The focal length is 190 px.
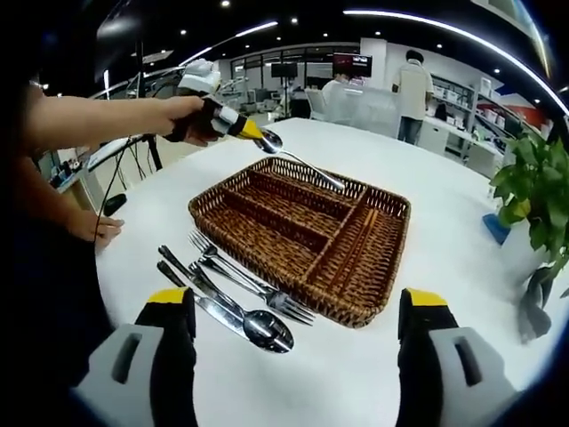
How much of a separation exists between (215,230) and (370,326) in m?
0.252

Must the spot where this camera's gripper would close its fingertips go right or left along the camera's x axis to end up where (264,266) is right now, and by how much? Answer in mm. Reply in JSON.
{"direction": "left", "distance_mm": 50}

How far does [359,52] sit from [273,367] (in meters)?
5.493

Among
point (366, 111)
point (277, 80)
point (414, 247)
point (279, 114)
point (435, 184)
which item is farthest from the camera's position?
point (277, 80)

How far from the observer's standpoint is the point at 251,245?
0.292 meters

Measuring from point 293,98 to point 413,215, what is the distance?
4.494 meters

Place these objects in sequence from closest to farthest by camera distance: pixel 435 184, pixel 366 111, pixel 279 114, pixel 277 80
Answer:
1. pixel 435 184
2. pixel 366 111
3. pixel 279 114
4. pixel 277 80

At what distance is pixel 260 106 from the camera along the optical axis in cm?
484.8

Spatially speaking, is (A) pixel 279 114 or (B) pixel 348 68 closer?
(B) pixel 348 68

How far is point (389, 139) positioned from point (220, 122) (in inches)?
32.74

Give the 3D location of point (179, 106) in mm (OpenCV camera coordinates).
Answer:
(-176, -153, 212)

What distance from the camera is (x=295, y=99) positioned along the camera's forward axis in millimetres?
3922

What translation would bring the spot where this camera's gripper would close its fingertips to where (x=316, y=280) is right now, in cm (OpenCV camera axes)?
(1.7, 4.4, 11.5)

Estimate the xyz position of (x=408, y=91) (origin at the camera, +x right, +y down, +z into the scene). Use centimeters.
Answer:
(124.4, -128.7, 149.1)

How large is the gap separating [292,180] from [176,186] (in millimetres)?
331

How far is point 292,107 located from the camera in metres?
3.987

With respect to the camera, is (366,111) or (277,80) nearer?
(366,111)

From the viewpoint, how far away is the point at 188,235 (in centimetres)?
31.0

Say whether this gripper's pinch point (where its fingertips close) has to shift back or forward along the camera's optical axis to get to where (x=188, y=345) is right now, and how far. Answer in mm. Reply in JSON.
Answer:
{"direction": "back", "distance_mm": 72}

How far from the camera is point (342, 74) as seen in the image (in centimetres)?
229.1

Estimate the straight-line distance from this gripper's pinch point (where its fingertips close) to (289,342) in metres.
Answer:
0.115

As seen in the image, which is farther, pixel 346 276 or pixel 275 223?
pixel 275 223

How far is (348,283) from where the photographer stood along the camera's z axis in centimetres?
23.7

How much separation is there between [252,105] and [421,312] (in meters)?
5.817

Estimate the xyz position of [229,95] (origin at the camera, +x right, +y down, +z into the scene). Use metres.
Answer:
(-1.627, -2.771, 3.829)

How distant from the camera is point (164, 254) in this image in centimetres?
26.8

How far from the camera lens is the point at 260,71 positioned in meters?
4.830
